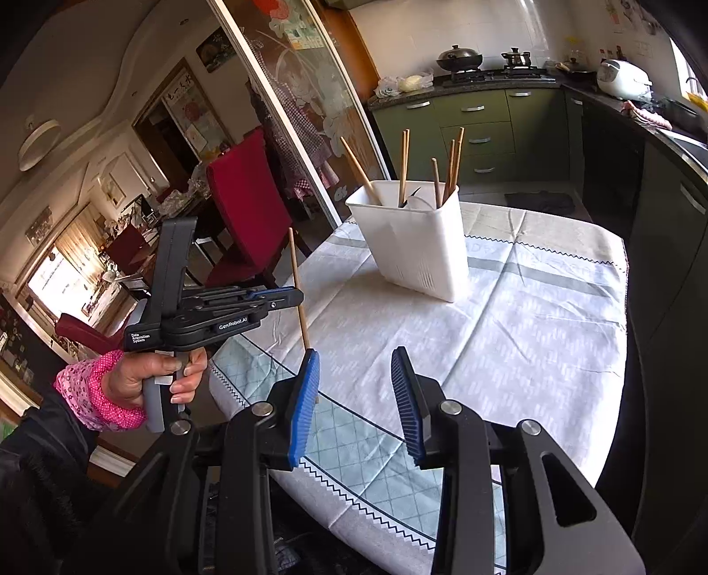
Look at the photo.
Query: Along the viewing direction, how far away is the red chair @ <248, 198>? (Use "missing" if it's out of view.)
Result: It's 1.11 m away.
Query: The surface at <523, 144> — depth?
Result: Looks like 1.28 m.
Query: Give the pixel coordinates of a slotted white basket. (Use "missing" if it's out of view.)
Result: <415, 243>
